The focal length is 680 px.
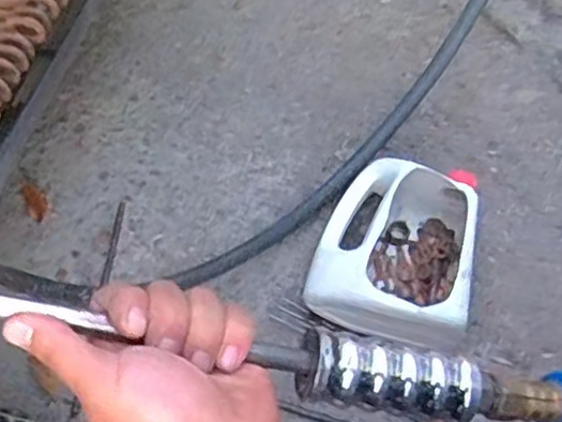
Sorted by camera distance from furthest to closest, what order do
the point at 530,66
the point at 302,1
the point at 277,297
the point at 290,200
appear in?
the point at 302,1 > the point at 530,66 > the point at 290,200 > the point at 277,297

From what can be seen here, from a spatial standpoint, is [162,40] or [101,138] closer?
[101,138]

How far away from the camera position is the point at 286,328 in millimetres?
792

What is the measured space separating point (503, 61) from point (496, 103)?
9.2cm

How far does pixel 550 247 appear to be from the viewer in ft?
2.883

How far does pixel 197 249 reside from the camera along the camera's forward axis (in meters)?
0.869

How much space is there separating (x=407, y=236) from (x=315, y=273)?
15.7cm

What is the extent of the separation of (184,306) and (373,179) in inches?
20.28

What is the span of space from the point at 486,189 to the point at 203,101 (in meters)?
0.430

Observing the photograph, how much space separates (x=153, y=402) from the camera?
12.40 inches

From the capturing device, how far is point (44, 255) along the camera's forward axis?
0.864 metres

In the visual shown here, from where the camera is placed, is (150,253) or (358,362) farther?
(150,253)

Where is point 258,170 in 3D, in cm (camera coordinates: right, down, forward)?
(-3.2, -5.6, 94.9)

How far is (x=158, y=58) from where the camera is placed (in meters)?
1.085

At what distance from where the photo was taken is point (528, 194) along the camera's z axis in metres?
0.923

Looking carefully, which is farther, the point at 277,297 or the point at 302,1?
the point at 302,1

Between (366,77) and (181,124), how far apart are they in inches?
11.80

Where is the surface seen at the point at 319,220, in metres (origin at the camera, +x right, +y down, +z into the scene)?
(0.050, 0.012, 0.883)

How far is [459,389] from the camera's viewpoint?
0.404 metres

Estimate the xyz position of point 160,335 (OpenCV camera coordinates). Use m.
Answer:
(-0.063, 0.065, 0.351)

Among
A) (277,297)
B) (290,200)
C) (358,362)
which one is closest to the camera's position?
(358,362)

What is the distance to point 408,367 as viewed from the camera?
0.399 metres

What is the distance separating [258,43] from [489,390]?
81.0 cm
